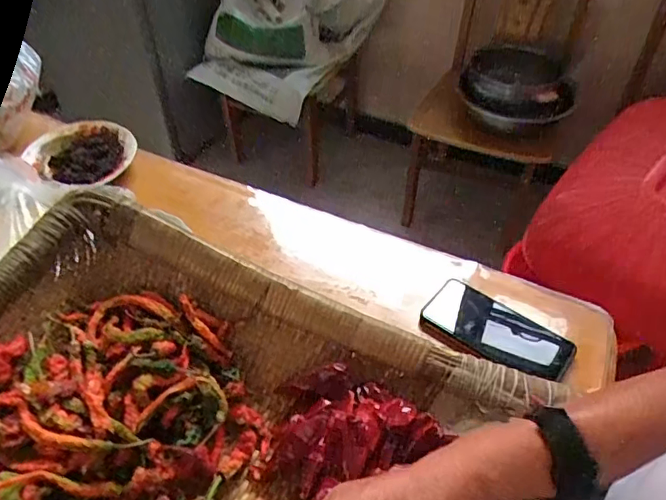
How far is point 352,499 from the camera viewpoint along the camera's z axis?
330mm

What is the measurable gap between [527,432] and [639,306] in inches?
43.92

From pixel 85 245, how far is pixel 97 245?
0.013 m

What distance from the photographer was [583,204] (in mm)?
1202

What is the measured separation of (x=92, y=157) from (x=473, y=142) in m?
1.078

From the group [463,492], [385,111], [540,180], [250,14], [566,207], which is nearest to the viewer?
[463,492]

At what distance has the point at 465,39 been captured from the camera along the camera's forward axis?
1016 millimetres

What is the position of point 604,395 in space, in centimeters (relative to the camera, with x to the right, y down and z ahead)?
(18.7, 10.0, 36.0)

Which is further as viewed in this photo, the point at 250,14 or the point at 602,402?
the point at 250,14

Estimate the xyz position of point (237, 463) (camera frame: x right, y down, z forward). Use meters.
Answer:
(-0.091, 0.203, 0.496)

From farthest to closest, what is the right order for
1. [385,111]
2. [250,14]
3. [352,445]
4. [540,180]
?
[385,111], [540,180], [250,14], [352,445]

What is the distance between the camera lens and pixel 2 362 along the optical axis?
0.499 meters

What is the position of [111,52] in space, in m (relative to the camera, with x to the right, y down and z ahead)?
(-0.688, -0.612, 1.622)

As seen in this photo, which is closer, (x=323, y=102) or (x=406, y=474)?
(x=406, y=474)

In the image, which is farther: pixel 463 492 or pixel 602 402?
pixel 602 402

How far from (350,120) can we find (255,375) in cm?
138.5

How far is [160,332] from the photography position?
0.537 meters

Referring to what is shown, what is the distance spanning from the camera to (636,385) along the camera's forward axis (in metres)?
0.362

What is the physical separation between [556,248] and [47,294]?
1100 millimetres

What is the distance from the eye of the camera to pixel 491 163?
1.612m

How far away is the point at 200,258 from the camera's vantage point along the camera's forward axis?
21.69 inches

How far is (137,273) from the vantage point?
572mm

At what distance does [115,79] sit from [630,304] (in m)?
1.640
